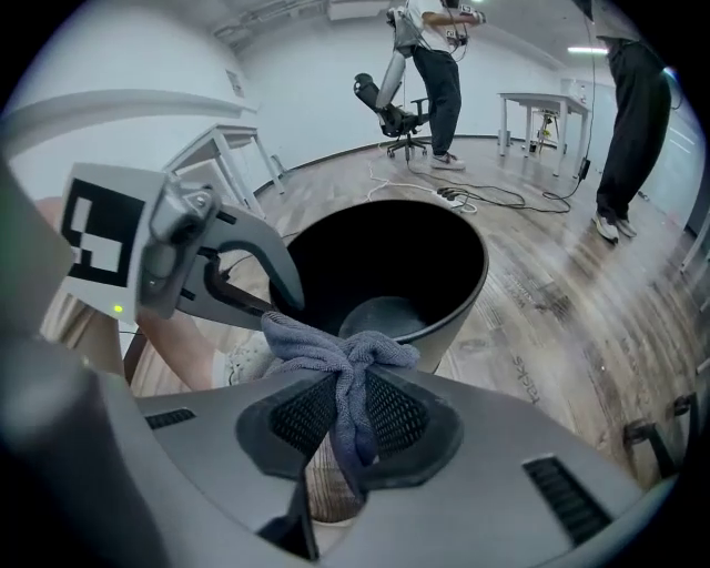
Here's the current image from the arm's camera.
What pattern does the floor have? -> The floor has a wood-grain plank pattern.
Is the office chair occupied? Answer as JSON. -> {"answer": "no"}
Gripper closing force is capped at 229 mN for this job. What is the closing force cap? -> 229 mN
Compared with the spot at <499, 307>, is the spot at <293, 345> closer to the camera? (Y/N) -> Y
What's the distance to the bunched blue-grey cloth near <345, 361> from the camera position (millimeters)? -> 101 millimeters
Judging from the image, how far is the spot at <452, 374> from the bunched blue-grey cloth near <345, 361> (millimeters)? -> 282 millimeters
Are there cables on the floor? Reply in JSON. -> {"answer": "yes"}
